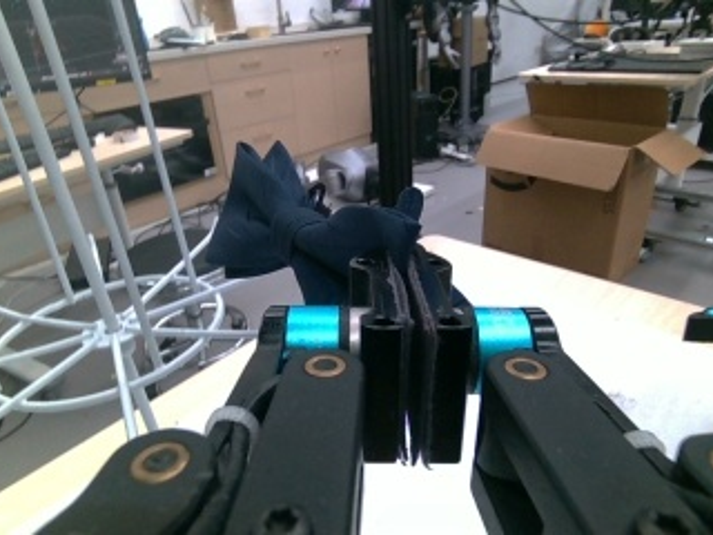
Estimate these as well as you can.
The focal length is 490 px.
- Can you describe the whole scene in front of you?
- My black gripper with bright blue parts is over a table with a light surface, and a dark navy fabric bow is at the fingertips. A white wire rack stands to the left, and an open cardboard box is to the right. Behind them is a cluttered workspace with wooden cabinets and a counter.
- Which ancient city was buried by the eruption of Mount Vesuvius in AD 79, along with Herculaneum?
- Pompeii
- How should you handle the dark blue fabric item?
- Grip it gently to avoid creasing it.
- the depth at the surface at (110,159)? I need it in meters.
- Roughly 1.4 m
- Between the cardboard box at pixel (591,168) and the surface at (685,125), how far is it? I need it in meters.
- Roughly 1.1 m
- How much greater is the camera distance to the surface at (446,150) than to the cardboard box at pixel (591,168)? I need it in meters.
- Roughly 1.9 m
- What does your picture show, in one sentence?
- It shows a robot gripper with a navy fabric bow at its fingertips in a cluttered, lab-like room.
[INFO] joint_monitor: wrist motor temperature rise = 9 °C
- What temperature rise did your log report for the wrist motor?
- The log reported a wrist motor temperature rise of 9 °C.
- Could you estimate how far the surface at (368,174) is from the camera? I need it in meters.
- Roughly 2.4 m
